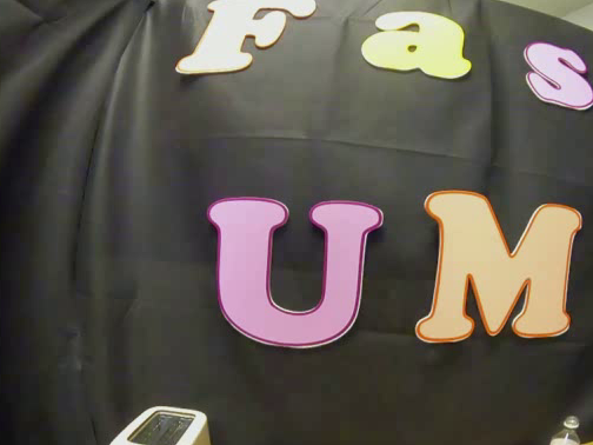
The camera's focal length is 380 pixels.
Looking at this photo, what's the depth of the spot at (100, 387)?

62.8 centimeters.

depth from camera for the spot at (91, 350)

64.1 centimeters.

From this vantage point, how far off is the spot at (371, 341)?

61.1 centimeters.

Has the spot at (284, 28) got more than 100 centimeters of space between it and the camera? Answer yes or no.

No.

